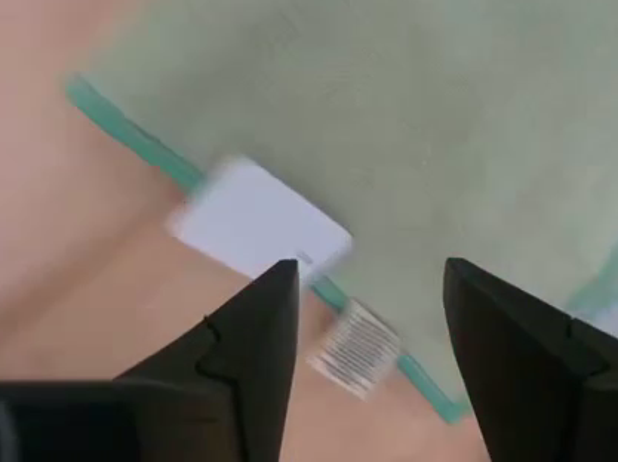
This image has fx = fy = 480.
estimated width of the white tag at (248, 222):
32 millimeters
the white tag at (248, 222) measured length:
50 millimeters
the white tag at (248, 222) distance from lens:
151 millimeters
